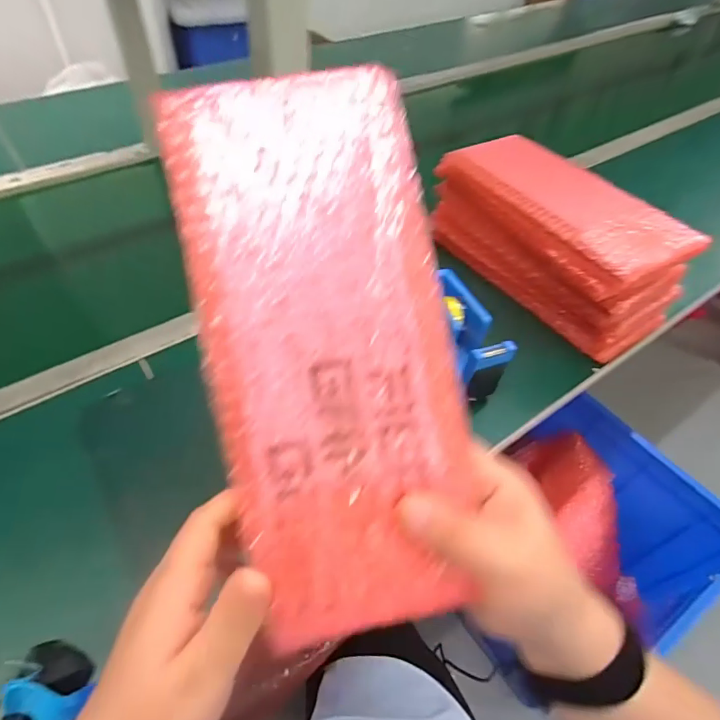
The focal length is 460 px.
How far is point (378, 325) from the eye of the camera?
0.24 meters

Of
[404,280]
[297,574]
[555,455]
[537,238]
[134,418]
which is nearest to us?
[297,574]

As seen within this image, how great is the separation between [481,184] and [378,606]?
19.16 inches

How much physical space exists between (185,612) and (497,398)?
47.1 centimetres

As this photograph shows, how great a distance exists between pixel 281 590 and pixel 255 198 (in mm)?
193

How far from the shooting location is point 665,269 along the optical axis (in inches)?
18.33

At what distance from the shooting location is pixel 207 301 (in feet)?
0.75

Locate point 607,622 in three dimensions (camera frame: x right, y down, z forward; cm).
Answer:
(12.7, 13.5, 23.5)

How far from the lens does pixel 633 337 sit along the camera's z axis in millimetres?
548

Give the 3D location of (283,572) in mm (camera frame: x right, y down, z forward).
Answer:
(-38, 103, 218)

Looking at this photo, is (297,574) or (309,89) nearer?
(297,574)

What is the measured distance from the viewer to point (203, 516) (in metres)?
0.22

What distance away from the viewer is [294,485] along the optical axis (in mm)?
226

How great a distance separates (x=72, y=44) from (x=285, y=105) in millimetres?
2032

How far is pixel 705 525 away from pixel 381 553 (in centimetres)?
89.5

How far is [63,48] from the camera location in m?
1.68

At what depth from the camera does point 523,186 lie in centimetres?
58.9

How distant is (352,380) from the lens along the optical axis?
236 mm

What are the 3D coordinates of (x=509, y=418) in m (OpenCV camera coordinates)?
(0.184, 0.072, 0.576)

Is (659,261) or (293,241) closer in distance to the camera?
(293,241)

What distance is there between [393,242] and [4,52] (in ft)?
6.70

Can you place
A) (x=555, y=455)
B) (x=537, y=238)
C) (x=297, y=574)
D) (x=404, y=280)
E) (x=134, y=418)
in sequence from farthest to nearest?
(x=555, y=455), (x=537, y=238), (x=134, y=418), (x=404, y=280), (x=297, y=574)
